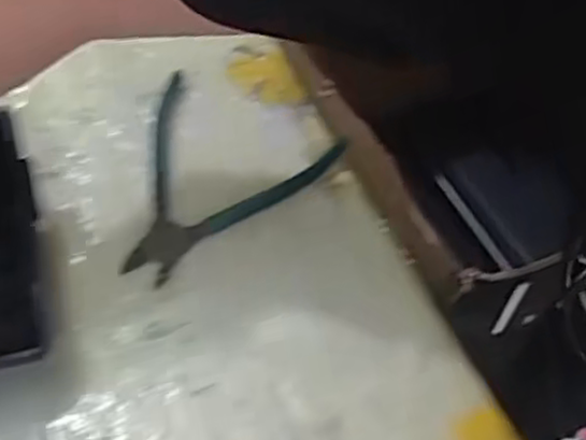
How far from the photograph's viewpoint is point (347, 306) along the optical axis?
41.9 centimetres

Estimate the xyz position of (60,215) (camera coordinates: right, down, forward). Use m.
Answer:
(-0.132, -0.002, 0.436)

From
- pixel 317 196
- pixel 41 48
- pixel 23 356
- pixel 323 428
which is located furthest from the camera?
pixel 317 196

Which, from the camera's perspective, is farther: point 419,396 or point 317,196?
point 317,196

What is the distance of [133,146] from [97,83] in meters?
0.05

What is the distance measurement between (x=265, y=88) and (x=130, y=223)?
12.9 centimetres

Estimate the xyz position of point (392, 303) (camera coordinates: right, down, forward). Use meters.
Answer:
(0.052, 0.044, 0.420)

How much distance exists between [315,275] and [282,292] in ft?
0.07

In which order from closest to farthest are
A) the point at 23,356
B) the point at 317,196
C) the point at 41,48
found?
the point at 41,48 < the point at 23,356 < the point at 317,196

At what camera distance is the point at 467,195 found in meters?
1.05

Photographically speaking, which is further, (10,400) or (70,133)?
(70,133)

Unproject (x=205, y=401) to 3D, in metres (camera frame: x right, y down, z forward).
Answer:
(-0.043, 0.089, 0.384)

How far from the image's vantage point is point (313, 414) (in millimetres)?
385

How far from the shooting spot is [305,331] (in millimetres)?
409

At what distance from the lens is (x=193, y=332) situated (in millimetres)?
403

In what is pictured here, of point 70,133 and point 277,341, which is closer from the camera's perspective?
point 277,341

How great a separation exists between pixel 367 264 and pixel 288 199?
0.187 feet

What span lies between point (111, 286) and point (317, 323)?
0.362 ft

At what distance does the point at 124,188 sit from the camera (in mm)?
450

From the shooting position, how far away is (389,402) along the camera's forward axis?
391mm

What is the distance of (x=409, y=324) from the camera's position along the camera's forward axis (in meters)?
0.41

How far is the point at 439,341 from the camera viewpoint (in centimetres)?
41.0

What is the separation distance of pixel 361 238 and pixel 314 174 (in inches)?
1.79
